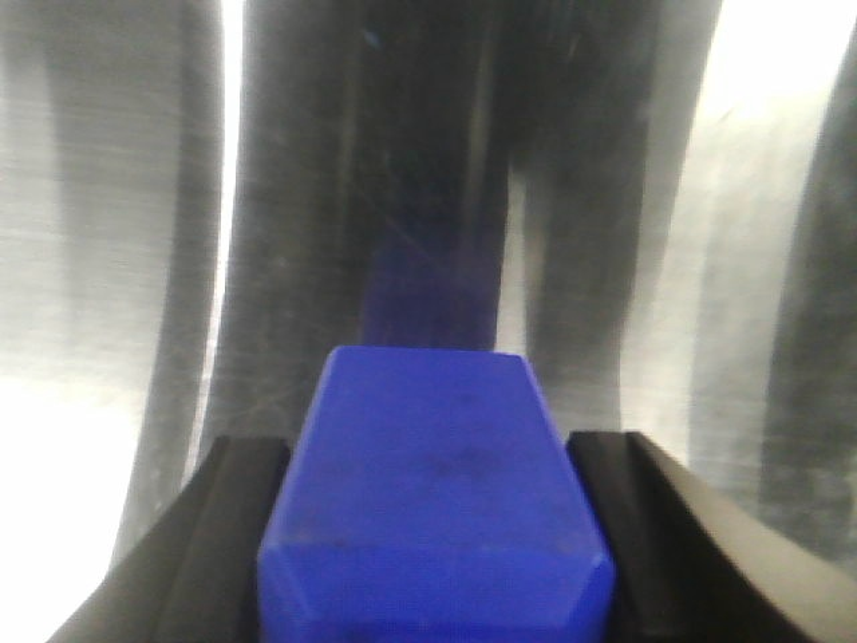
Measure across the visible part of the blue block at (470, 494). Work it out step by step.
True size ≈ 3.7 cm
Endpoints: (280, 494), (583, 494)
Apparent size = 583 − 280 = 303 px
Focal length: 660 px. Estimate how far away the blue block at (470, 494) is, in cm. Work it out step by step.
Distance from the camera = focal length × true size / apparent size = 660 × 3.7 / 303 = 8.1 cm
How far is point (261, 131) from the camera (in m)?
0.166
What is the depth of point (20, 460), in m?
0.185
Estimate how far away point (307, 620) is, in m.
0.069
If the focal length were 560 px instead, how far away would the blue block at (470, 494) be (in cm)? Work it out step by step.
Distance from the camera = focal length × true size / apparent size = 560 × 3.7 / 303 = 6.8 cm
